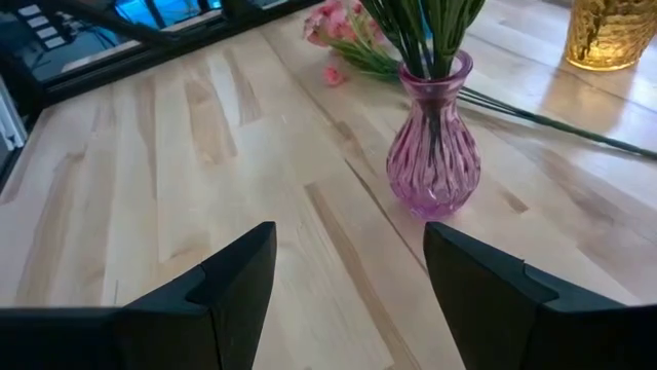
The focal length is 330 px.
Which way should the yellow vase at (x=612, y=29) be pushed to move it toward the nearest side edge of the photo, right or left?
right

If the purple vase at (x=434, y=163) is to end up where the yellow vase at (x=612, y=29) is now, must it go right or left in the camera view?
right

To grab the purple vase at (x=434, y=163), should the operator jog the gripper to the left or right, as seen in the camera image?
right

